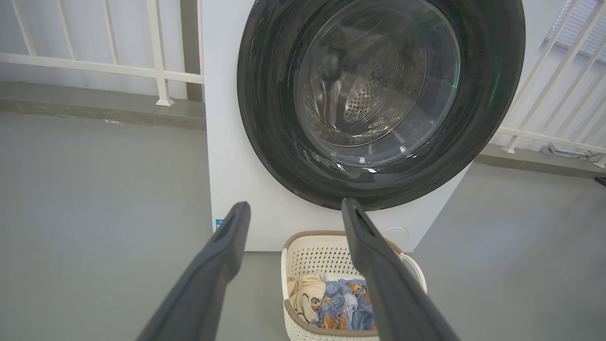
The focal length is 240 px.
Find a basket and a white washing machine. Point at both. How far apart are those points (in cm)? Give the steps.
Basket: pixel (316, 249), depth: about 56.1 cm
White washing machine: pixel (360, 86), depth: about 44.6 cm
Gap in the image plane: about 35.8 cm
Depth gap = 56.1 - 44.6 = 11.5 cm
Distance = sqrt(gap in the image plane^2 + depth gap^2) = sqrt(35.8^2 + 11.5^2) = 37.6 cm
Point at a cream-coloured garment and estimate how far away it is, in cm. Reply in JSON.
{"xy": [306, 285], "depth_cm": 49.5}
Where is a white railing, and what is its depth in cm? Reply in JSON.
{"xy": [158, 72], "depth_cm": 105.9}
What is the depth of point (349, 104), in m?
0.464
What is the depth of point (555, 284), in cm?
70.4
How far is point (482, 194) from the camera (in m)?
1.134
